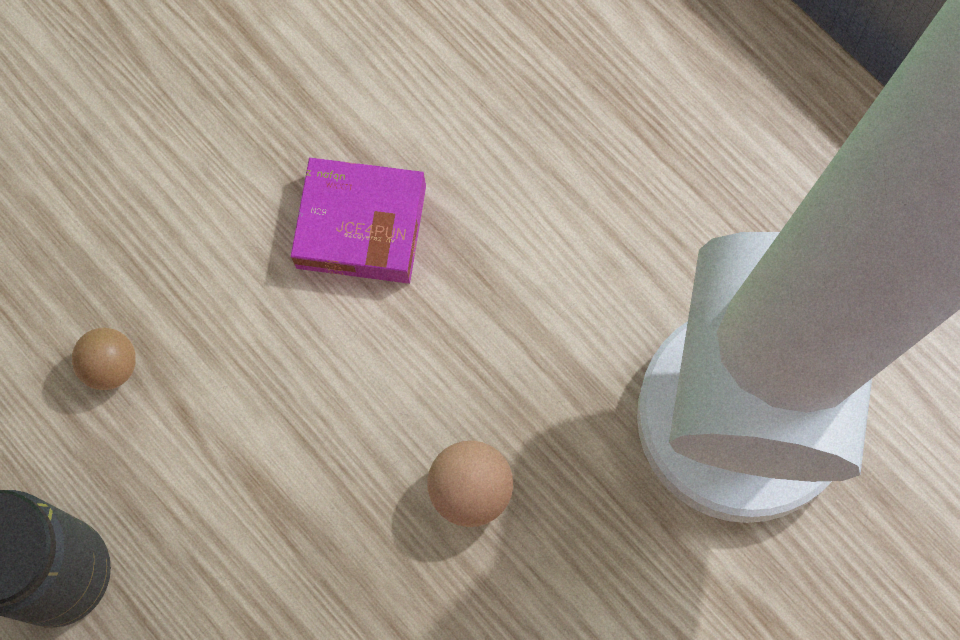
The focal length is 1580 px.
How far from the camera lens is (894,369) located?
108.4 cm

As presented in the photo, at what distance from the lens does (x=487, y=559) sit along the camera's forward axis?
1.06 meters

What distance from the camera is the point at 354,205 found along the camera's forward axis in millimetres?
1097

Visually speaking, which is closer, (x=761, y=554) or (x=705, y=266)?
(x=705, y=266)

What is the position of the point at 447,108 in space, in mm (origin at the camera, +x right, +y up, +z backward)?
(-24, 153, -1147)

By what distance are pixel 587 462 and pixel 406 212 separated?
212 millimetres

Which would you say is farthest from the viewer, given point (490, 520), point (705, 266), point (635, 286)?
point (635, 286)

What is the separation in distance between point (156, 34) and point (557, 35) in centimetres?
29.6

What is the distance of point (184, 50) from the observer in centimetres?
116.6

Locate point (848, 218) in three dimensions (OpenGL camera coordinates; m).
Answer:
(0.146, 0.040, -0.625)

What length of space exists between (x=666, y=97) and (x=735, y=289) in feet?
0.96

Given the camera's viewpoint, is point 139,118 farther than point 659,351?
Yes

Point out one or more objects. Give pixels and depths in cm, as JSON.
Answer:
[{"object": "box", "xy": [359, 220], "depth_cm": 109.4}]

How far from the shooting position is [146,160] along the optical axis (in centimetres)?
114.4

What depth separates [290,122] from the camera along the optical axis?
1148 millimetres

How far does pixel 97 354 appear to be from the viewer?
106.2cm

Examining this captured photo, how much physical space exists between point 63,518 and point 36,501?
0.98 inches

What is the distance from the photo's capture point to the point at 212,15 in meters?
1.17
